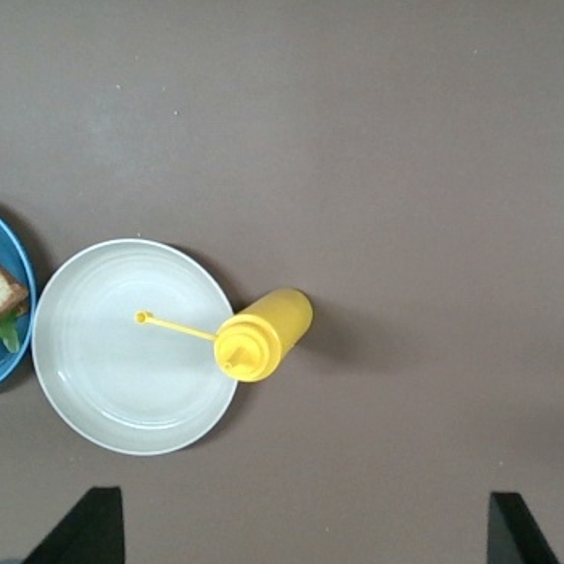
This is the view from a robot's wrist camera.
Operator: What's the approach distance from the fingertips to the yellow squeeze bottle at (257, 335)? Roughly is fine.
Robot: 26 centimetres
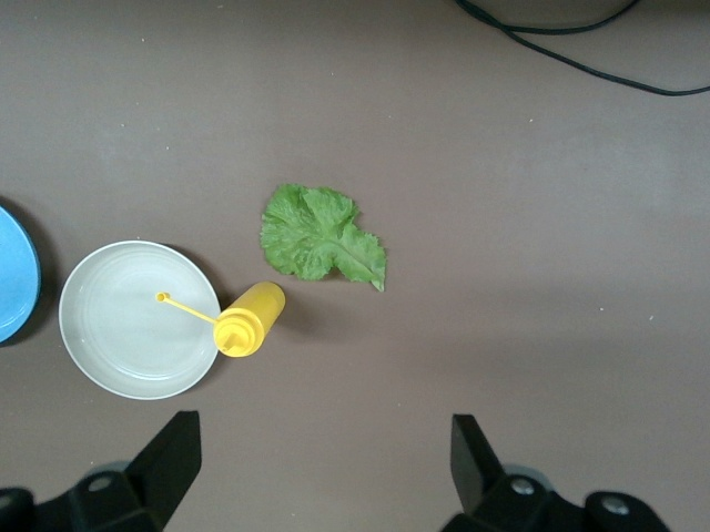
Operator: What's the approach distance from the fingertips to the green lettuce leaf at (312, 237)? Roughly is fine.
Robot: 36 centimetres
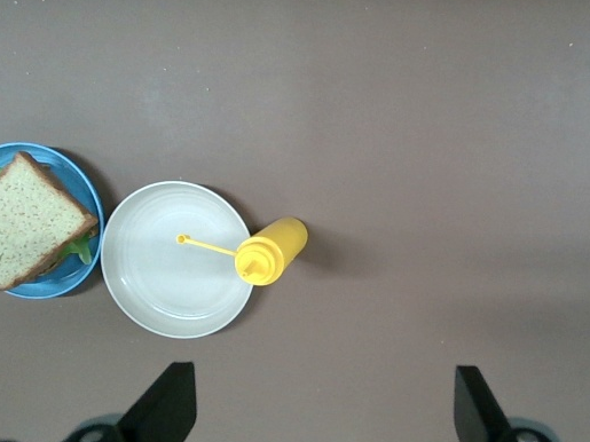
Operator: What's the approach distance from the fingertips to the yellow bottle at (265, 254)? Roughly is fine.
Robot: 24 centimetres
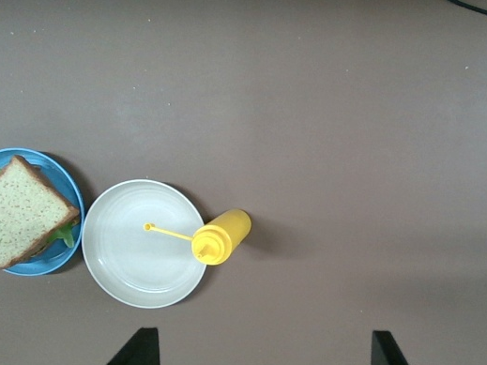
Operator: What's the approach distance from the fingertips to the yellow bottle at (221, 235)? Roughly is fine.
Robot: 25 centimetres
